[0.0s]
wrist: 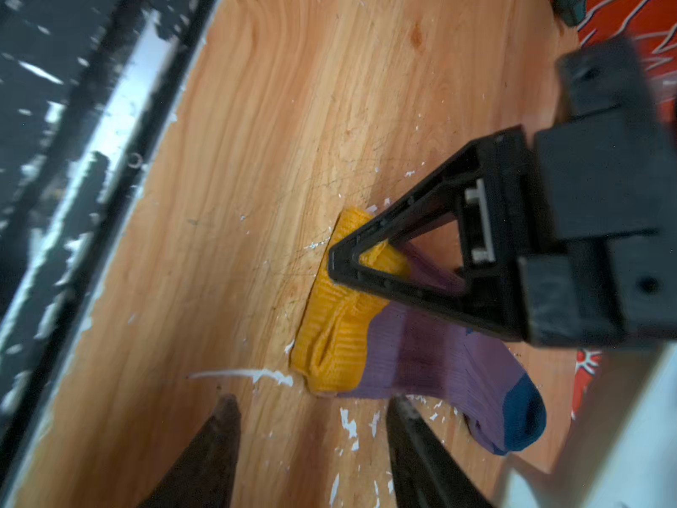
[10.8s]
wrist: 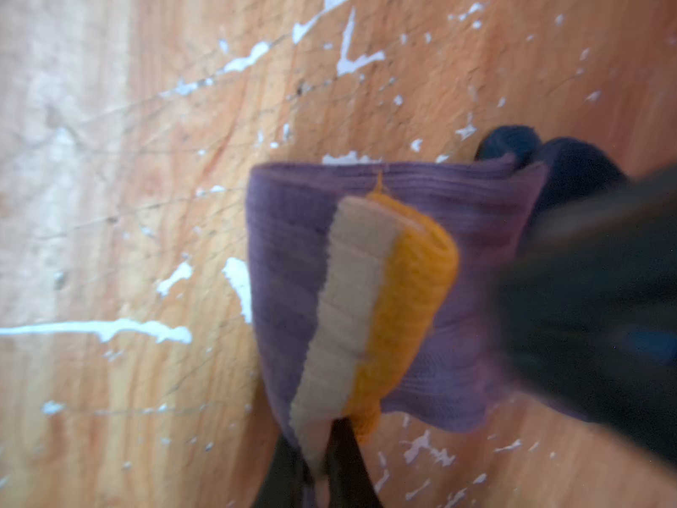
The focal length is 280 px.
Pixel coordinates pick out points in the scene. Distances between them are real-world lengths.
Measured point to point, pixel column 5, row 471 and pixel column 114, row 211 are three inches apart.
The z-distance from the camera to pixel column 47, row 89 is two inches.
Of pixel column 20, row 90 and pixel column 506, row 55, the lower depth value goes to pixel column 20, row 90.
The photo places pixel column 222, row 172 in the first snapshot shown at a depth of four inches.
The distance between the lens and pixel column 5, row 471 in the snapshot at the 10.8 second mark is three inches.
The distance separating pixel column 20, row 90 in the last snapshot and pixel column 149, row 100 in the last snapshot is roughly one inch.
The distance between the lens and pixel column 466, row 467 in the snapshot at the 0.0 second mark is eleven inches.
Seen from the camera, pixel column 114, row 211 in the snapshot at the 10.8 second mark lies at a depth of three inches.
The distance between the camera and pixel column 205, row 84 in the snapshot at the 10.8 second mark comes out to three inches.
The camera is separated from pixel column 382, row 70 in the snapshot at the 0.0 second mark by seven inches.
